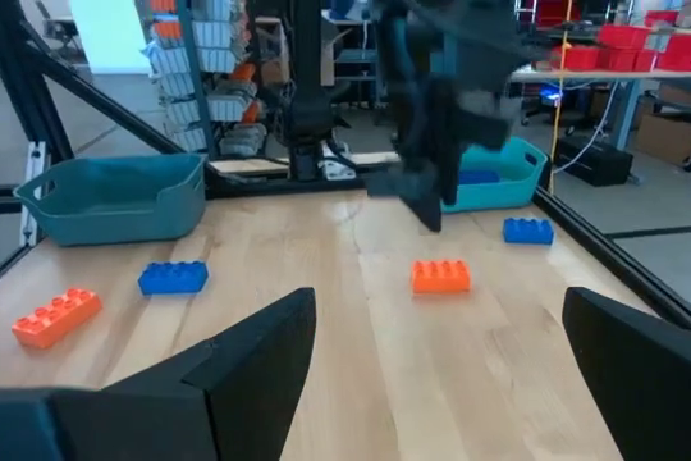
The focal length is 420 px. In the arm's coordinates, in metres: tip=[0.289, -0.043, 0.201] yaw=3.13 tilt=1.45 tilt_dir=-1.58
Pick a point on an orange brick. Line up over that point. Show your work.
Orange brick: at (41, 328)
Spot straight below the gripper: below the image
Error right in the image ≈ -0.337 m
Error up in the image ≈ 0.198 m
Image right, in the arm's axes = (cos(yaw), sin(yaw)) = (cos(3.13), sin(3.13)) = (-1.000, 0.012)
Image up, in the arm's axes = (-sin(yaw), cos(yaw)) = (-0.012, -1.000)
Move = error right * image right + error up * image up = -0.337 * (-1.000, 0.012) + 0.198 * (-0.012, -1.000) = (0.335, -0.202) m
New position = tip + move = (0.289, -0.043) + (0.335, -0.202) = (0.624, -0.245) m
Length of the move = sqrt(0.335^2 + (-0.202)^2) = 0.391 m
Lined up to begin with (within 0.02 m)? 0.391 >= 0.02, so no
